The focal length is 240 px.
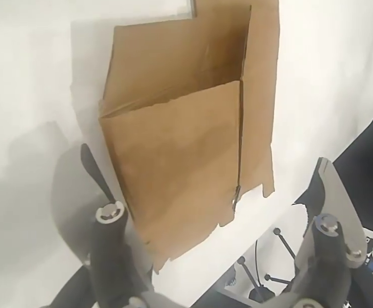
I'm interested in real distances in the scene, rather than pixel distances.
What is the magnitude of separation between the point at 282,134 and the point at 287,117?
0.020 meters

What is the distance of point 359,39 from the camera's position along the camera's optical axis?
0.949 ft

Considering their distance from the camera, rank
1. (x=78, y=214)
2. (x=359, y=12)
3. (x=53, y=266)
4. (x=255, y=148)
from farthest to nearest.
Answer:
1. (x=359, y=12)
2. (x=255, y=148)
3. (x=53, y=266)
4. (x=78, y=214)

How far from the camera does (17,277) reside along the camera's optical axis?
0.136m

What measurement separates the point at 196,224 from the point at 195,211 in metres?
0.016

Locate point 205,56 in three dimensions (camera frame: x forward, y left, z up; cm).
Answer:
(15.0, -1.2, 6.1)

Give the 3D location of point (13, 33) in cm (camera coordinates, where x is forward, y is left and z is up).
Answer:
(10.2, 6.9, 4.8)

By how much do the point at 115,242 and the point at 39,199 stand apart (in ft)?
0.225

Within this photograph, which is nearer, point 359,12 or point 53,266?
point 53,266

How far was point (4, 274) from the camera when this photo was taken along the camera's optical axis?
5.16 inches

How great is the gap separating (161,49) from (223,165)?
0.081m

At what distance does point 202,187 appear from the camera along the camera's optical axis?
16.1 cm

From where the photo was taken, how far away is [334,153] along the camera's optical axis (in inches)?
14.88

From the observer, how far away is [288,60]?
8.41 inches

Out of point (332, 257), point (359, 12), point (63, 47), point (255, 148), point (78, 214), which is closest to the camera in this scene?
point (332, 257)

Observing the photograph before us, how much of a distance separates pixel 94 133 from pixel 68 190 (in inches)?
1.70

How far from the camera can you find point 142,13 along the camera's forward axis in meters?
0.127

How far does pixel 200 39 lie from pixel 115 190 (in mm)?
103

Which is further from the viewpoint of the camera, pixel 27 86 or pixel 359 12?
pixel 359 12

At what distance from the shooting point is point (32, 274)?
0.460 ft

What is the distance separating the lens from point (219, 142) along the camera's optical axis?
0.154 meters

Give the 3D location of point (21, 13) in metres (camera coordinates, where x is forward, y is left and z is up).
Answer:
(0.101, 0.065, 0.056)

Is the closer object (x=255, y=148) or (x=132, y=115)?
(x=132, y=115)
